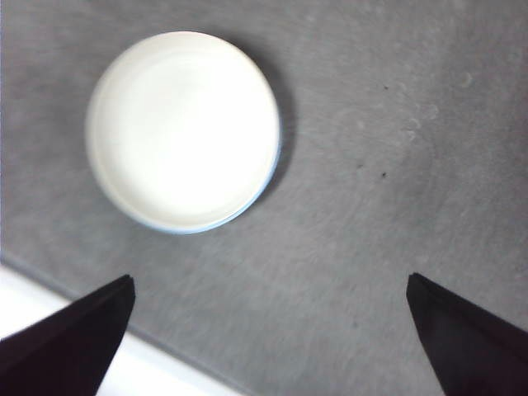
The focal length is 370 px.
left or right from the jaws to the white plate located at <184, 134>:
Left.
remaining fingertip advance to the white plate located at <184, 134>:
0.299 m.
